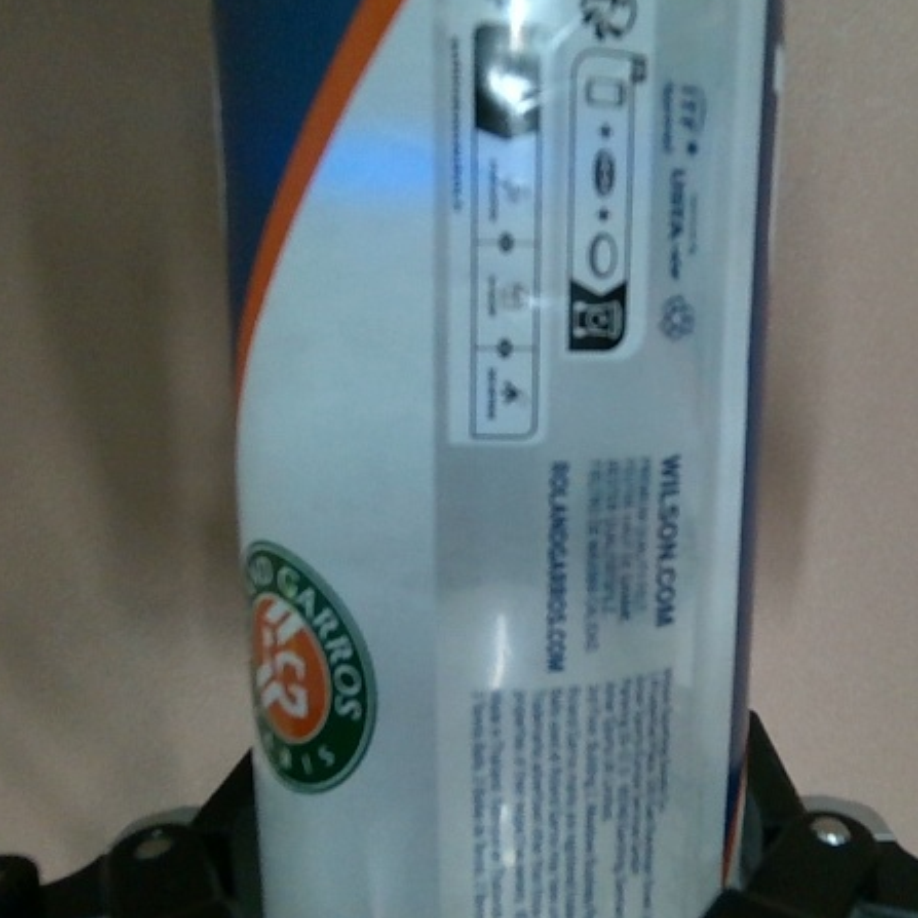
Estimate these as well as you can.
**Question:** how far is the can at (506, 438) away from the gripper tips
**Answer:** approximately 100 mm

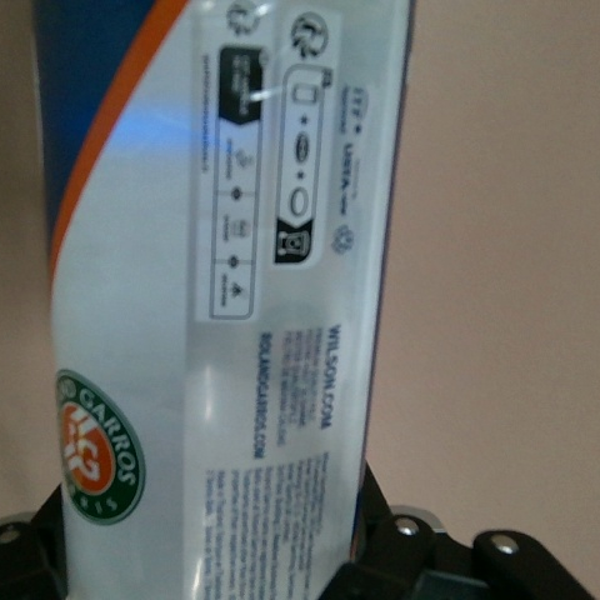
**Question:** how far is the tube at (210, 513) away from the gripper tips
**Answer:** approximately 74 mm

